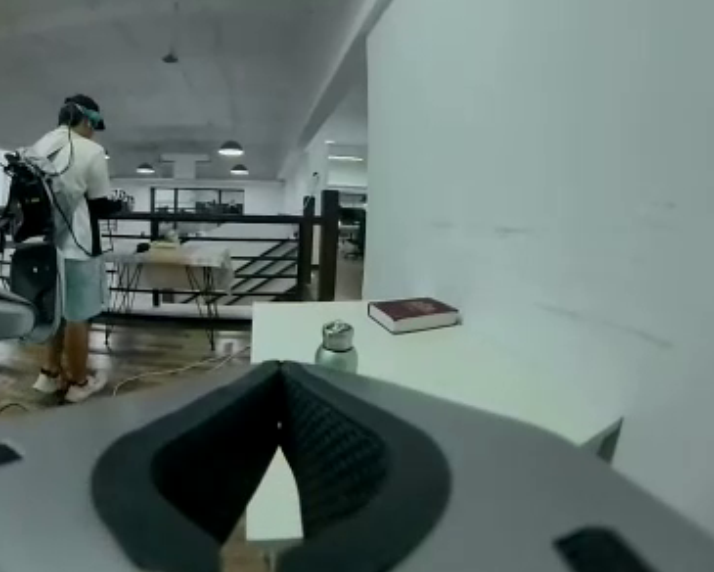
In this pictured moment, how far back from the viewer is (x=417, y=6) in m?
0.885

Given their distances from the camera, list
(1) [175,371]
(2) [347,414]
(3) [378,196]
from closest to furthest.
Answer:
(2) [347,414] < (3) [378,196] < (1) [175,371]

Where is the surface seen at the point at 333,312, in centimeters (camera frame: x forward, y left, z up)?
(98.2, 7.5, -8.7)

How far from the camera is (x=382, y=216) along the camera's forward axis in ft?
4.737

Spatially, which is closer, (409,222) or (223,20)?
(409,222)

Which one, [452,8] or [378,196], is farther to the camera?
[378,196]

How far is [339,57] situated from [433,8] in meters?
1.211

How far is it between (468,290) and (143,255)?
7.244 feet

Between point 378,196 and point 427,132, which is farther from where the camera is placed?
point 378,196

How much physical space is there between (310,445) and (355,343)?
0.680 meters

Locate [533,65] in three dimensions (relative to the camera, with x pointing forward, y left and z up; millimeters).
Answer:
(543, -441, 471)

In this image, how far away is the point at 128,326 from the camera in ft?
7.357

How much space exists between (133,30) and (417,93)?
3960 mm

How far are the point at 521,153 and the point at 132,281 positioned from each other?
8.956 feet

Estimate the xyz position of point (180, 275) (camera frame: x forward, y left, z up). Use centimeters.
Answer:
(205.6, 136.4, 3.8)

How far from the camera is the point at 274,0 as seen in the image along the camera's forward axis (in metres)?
2.259

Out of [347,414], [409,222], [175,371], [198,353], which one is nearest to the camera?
[347,414]

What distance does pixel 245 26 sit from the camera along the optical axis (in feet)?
8.580

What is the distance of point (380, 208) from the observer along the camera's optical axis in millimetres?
1465

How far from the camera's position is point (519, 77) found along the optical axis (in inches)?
23.28

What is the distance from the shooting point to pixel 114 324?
219.3 cm

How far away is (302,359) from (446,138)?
80.8 cm

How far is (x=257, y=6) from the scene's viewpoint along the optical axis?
90.85 inches
